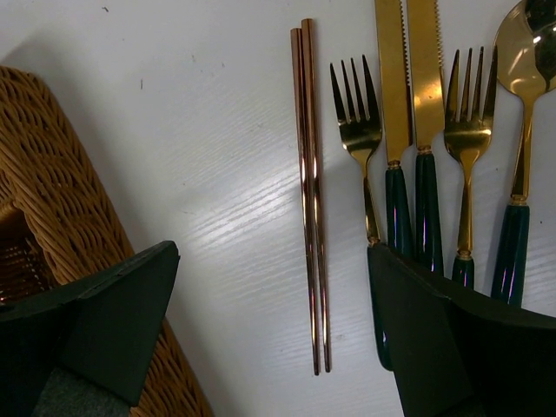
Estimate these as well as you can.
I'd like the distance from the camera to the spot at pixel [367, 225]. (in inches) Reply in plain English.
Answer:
The spot at pixel [367, 225] lies at roughly 8.3 in from the camera.
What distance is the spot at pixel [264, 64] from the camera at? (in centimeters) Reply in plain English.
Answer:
Relative to the camera, the spot at pixel [264, 64] sits at a depth of 21.5 cm.
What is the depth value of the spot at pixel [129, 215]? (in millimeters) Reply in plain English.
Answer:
From where the picture was taken, the spot at pixel [129, 215] is about 270 mm away.
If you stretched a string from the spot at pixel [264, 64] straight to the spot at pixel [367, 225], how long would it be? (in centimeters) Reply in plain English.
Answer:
The straight-line distance between the spot at pixel [264, 64] and the spot at pixel [367, 225] is 12.0 cm.
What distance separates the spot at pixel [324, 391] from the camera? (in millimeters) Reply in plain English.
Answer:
In camera coordinates, the spot at pixel [324, 391] has a depth of 244 mm.
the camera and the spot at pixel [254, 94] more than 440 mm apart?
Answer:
No
